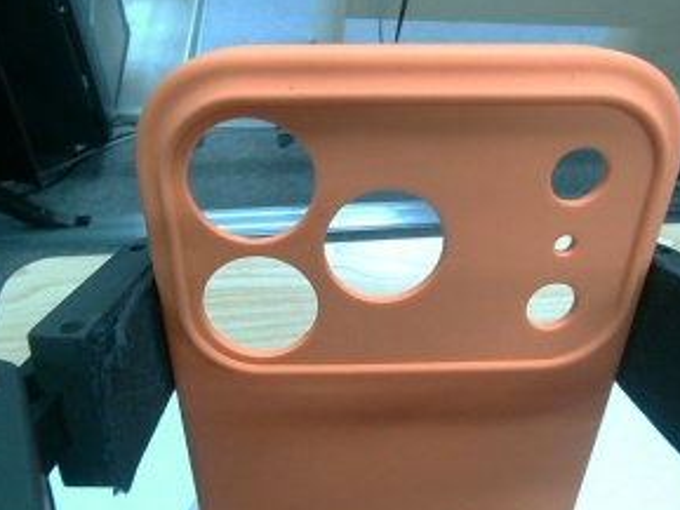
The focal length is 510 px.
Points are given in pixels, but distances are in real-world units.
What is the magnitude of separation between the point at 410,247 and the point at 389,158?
0.29 meters

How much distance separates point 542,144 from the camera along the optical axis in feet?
0.23

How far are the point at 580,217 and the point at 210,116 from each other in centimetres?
5.5

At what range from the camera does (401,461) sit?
9.4 cm

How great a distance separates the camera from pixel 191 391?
3.41 inches

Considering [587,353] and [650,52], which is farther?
[650,52]

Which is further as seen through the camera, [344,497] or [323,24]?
[323,24]

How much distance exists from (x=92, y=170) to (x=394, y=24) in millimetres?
877

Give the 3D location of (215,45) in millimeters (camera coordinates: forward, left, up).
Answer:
(1857, 456, 766)

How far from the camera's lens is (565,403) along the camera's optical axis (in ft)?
0.29

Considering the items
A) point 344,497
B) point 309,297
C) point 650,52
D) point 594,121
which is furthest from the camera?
point 650,52

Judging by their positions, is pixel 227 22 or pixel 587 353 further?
pixel 227 22

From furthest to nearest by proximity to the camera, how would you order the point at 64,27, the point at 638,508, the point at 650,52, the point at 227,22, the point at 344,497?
1. the point at 227,22
2. the point at 650,52
3. the point at 64,27
4. the point at 638,508
5. the point at 344,497

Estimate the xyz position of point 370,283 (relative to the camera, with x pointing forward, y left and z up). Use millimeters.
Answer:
(335, -20, -18)

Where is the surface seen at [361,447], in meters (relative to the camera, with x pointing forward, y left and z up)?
(0.092, -0.004, -0.035)

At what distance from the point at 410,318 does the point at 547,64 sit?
4.1cm

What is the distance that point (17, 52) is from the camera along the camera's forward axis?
3.625 feet

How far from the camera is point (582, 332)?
0.276 ft

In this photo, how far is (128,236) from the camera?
1.19m

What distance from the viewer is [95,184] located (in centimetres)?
130.7

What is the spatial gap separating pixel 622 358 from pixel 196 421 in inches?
2.98

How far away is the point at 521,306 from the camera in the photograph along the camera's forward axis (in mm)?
81

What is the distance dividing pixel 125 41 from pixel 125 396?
6.237 ft
